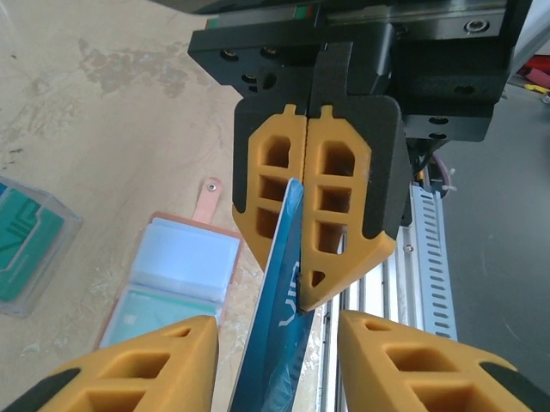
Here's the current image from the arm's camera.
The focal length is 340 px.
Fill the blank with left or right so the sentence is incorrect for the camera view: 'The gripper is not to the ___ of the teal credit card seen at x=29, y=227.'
Right.

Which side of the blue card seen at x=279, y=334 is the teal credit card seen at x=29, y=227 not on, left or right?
Right.

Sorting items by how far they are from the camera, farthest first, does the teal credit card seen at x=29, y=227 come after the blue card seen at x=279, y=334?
No.

